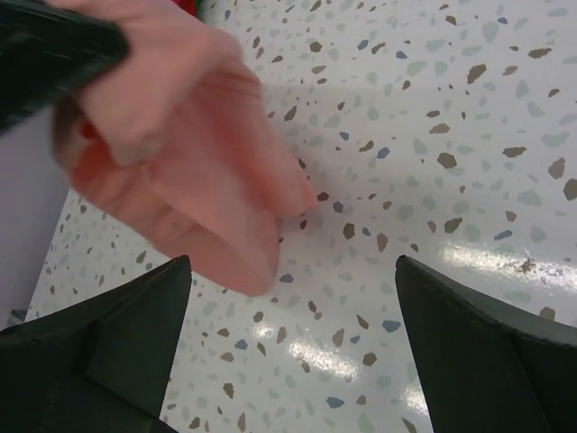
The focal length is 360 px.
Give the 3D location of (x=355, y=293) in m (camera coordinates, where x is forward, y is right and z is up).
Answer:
(0.391, 0.066, -0.079)

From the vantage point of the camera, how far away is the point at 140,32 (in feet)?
0.519

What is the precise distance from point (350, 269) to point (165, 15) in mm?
305

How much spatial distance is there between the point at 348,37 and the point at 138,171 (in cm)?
37.6

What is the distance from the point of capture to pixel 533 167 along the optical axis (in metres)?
0.336

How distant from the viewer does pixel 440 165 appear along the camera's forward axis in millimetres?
378

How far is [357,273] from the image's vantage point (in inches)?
15.54

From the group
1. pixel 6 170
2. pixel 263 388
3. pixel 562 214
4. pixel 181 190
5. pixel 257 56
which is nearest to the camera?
pixel 181 190

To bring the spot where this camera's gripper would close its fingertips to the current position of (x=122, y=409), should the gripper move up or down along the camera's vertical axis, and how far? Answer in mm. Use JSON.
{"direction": "down", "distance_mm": 31}

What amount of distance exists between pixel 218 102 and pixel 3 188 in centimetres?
62.8

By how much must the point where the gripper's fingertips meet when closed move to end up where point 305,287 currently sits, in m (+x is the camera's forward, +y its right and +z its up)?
(0.272, 0.013, -0.059)

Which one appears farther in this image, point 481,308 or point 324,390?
point 324,390

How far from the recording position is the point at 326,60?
0.478m

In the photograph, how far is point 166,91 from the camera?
168 mm

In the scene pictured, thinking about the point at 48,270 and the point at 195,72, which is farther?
the point at 48,270

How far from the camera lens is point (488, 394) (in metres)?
0.079

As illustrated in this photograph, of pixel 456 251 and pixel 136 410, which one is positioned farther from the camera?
pixel 456 251

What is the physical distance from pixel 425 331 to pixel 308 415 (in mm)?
321

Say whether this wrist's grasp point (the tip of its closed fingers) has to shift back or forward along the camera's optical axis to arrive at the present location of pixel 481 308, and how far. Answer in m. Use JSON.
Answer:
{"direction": "back", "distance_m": 0.060}

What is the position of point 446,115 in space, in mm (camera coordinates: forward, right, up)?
(386, 165, 116)

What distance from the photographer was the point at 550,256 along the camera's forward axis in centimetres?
31.4

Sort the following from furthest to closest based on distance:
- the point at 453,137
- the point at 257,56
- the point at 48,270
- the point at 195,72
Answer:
the point at 48,270
the point at 257,56
the point at 453,137
the point at 195,72

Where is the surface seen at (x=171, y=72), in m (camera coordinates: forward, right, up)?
(0.167, -0.059, 0.071)

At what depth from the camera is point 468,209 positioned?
35.5 cm

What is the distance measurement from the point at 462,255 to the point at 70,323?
1.134 ft

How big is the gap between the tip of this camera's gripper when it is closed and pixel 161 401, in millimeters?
69

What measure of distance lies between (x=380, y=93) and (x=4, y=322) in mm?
809
